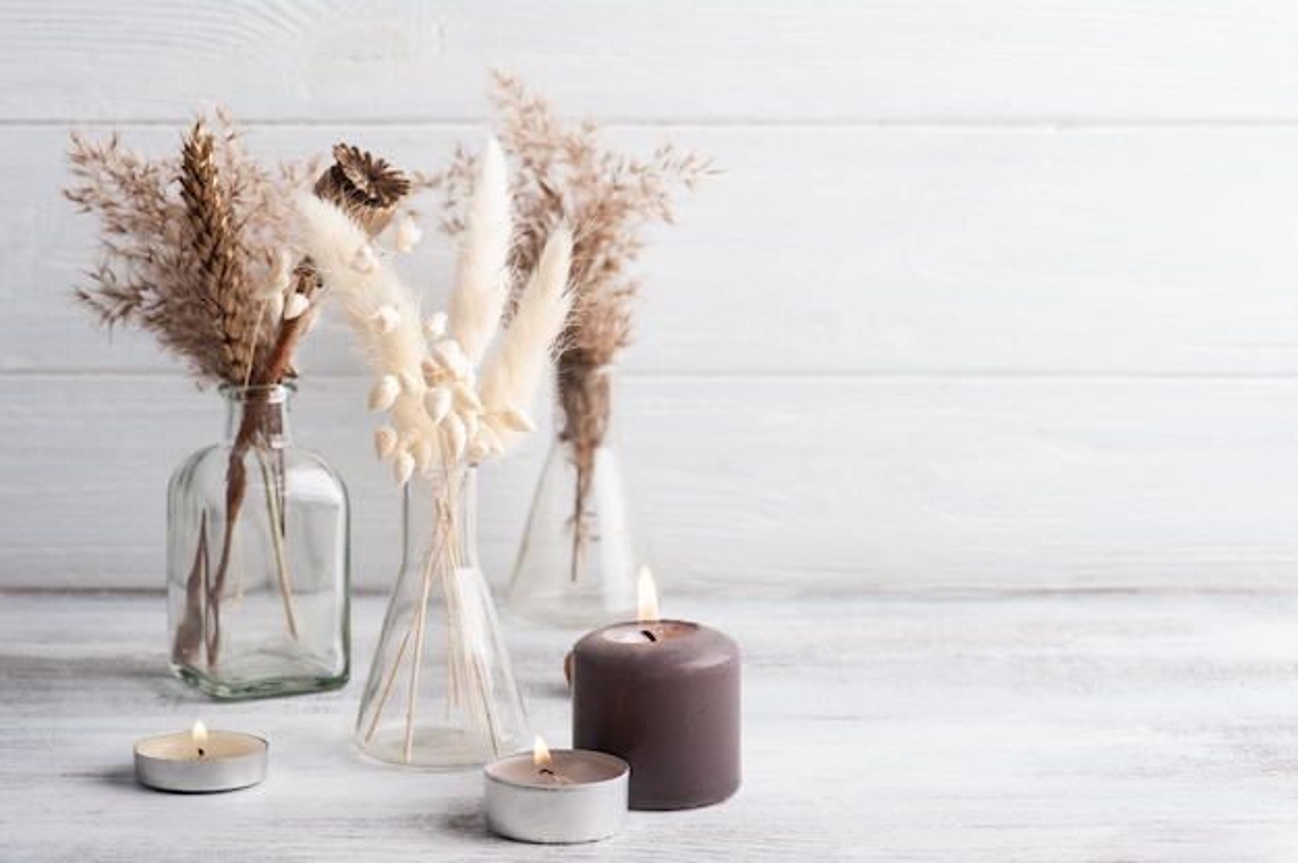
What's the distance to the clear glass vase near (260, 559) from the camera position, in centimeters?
81.2
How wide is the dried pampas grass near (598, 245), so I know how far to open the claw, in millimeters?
79
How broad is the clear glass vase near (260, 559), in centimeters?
5.6
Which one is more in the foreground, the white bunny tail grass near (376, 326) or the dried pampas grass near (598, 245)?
white bunny tail grass
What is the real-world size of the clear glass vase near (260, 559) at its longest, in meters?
0.097
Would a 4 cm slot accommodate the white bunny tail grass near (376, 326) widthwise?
yes
